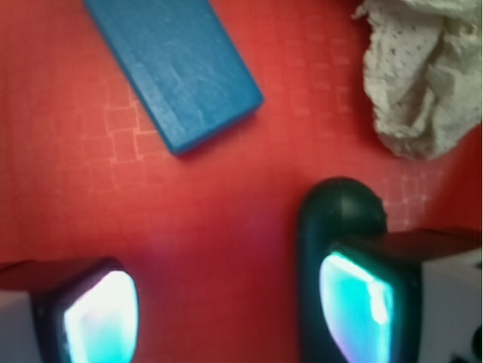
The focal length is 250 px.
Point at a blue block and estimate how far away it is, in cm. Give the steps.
Pixel: (177, 68)
Opposite edges: (128, 79), (221, 25)
Apparent size = √((221 − 128)² + (79 − 25)²) = 108 px
Physical size ≈ 2.8 cm
Depth = focal length × physical size ÷ apparent size = 250 × 2.8 ÷ 108 = 6.5 cm
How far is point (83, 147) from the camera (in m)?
0.078
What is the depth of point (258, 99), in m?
0.066
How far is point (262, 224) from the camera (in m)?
0.084
